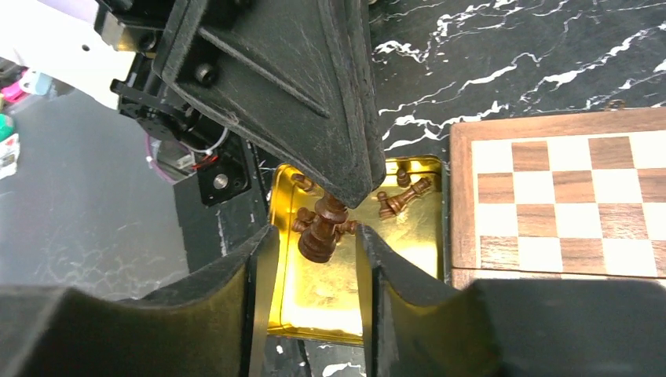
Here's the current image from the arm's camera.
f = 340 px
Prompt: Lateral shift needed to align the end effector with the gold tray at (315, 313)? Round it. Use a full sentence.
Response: Centering the tool tip on the gold tray calls for a sideways translation of 1cm left.

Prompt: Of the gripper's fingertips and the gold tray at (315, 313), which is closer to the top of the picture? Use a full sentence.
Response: The gripper's fingertips are nearer the top of the picture than the gold tray at (315, 313).

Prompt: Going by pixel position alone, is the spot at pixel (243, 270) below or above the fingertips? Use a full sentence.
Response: In the image, the spot at pixel (243, 270) is below the fingertips.

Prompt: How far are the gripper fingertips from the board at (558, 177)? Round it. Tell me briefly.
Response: The board is located 25cm from the end effector's fingertips.

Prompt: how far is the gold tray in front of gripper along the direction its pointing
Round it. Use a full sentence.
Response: The approach-axis offset between the TCP and the gold tray is 5cm.

